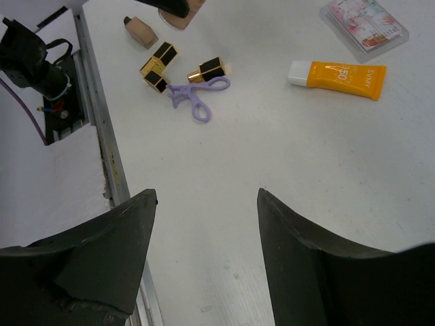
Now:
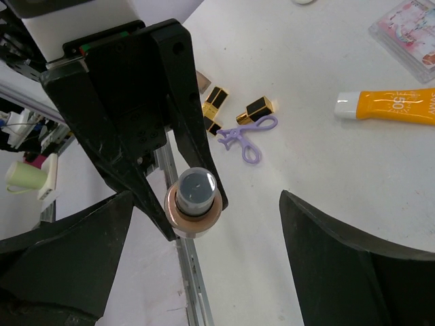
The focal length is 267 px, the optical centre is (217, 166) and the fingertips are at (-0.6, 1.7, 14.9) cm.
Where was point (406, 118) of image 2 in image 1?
[347, 89]
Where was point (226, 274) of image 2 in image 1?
[170, 230]
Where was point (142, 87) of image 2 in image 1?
out of view
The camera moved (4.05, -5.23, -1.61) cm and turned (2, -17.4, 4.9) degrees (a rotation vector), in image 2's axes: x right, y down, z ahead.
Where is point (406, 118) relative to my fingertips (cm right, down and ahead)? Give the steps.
In image 1: (347, 89)
Lens distortion: small
With the camera's turn undone = (347, 89) rotated by (-2, 17.4, -4.9) degrees = (457, 66)
Shift in y = 66 - 118 = -52 px
Pixels from centre = 66 - 166 = -100 px
Depth = (focal length * move down - pixels from centre * move ahead) / shift = (267 * (-5.23) - (-100) * (-1.61)) / (-52) = (-1396.41 - 161) / (-52) = -1557.41 / (-52) = 30.0 cm
Right of the camera: about 21.5 cm
Down from the camera: about -5.5 cm
Offset = (right, down, depth) - fingertips = (21.5, -5.5, 30.0) - (-0.6, 1.7, 14.9) = (22.1, -7.2, 15.1) cm
If I closed now, would that point be between the fingertips? no
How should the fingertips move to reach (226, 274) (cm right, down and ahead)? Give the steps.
In image 1: (170, 230)
Lens distortion: small
With the camera's turn undone = (170, 230) rotated by (-2, 17.4, -4.9) degrees = (258, 240)
Shift in y = 240 - 274 = -34 px
Pixels from centre = 240 - 166 = 74 px
Depth = (focal length * move down - pixels from centre * move ahead) / shift = (267 * (-5.23) - 74 * (-1.61)) / (-34) = (-1396.41 - (-119.14)) / (-34) = -1277.27 / (-34) = 37.6 cm
Right of the camera = (x - centre x) * depth / focal length = (226 - 217) * 37.6 / 267 = 1.3 cm
Down from the camera = (y - centre y) * depth / focal length = (274 - 166) * 37.6 / 267 = 15.2 cm
Offset = (right, down, depth) - fingertips = (1.3, 15.2, 37.6) - (-0.6, 1.7, 14.9) = (1.9, 13.5, 22.7) cm
If I closed now, would that point be between the fingertips? no
